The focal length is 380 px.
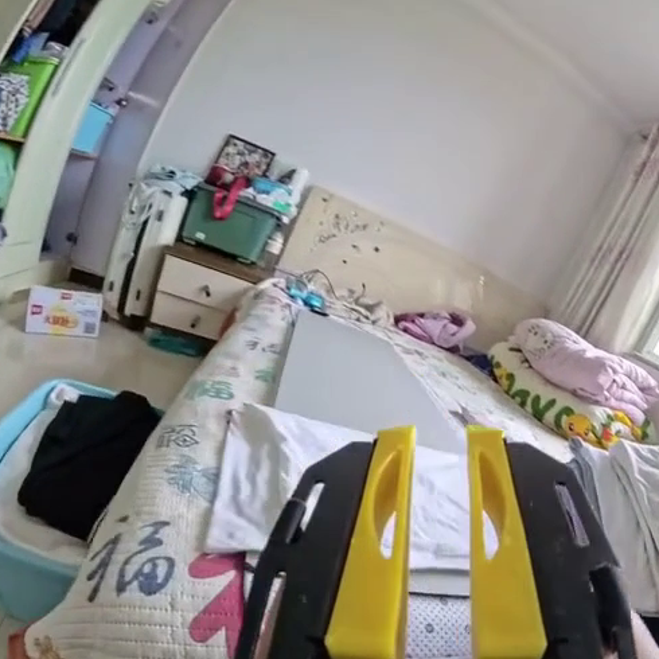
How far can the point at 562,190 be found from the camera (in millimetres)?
2588

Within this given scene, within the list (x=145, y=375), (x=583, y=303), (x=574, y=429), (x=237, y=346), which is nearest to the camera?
(x=237, y=346)

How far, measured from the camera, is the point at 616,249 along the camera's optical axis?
2.141m

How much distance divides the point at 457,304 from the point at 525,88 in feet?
5.942

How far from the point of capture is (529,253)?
2.694m

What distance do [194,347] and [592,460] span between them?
1.981 meters

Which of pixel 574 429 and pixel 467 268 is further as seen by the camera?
pixel 467 268

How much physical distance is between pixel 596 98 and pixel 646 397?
2.602 metres

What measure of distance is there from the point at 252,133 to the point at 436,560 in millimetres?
2646

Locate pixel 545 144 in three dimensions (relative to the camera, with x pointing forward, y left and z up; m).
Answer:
(2.501, -1.532, 1.543)

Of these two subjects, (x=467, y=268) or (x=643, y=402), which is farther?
(x=467, y=268)

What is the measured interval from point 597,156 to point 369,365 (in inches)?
112.60

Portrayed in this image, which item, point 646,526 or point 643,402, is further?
point 643,402

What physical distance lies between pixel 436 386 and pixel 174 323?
1.459 m

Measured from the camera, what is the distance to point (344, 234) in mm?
2553

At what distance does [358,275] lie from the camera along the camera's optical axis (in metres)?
2.593

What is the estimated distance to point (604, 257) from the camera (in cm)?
223.7

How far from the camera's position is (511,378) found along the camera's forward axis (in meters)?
1.904

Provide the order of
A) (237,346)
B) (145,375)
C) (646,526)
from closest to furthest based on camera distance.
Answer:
(646,526) < (237,346) < (145,375)

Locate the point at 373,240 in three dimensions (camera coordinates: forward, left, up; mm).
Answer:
(2575, -273, 609)

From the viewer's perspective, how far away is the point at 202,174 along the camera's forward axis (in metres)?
2.438

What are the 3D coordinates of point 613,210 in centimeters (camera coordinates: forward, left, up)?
(229.6, -204.0, 104.4)

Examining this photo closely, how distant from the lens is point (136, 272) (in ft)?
6.828
